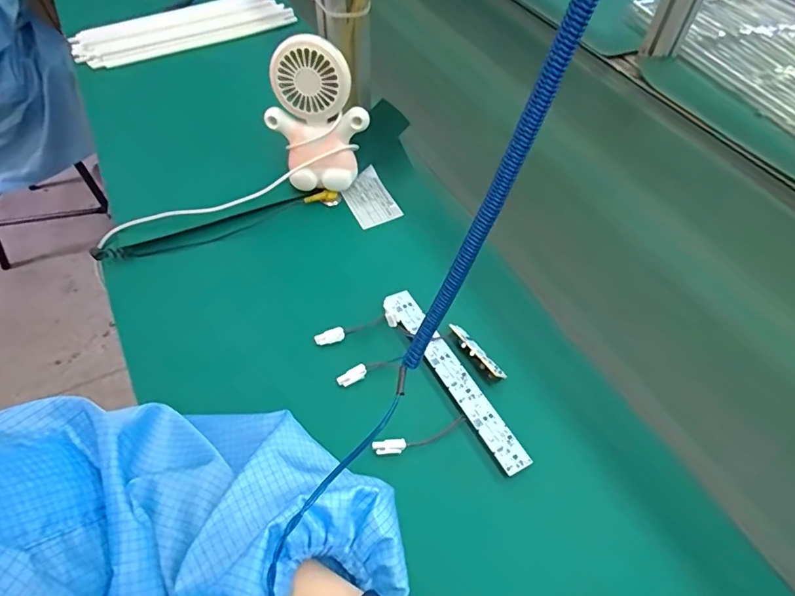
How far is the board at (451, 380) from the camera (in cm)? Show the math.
Edge pixels: (384, 298), (513, 476)
Physical span ≈ 18.3 cm
Apparent span = sqrt((513 - 384)^2 + (476 - 298)^2) = 220 px
Focal length ≈ 500 px
Distance = focal length * physical span / apparent span = 500 * 18.3 / 220 = 41.6 cm
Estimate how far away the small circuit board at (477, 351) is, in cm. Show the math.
Edge pixels: (448, 324), (501, 380)
Physical span ≈ 6.7 cm
Apparent span = sqrt((501 - 448)^2 + (380 - 324)^2) = 77 px
Distance = focal length * physical span / apparent span = 500 * 6.7 / 77 = 43.5 cm
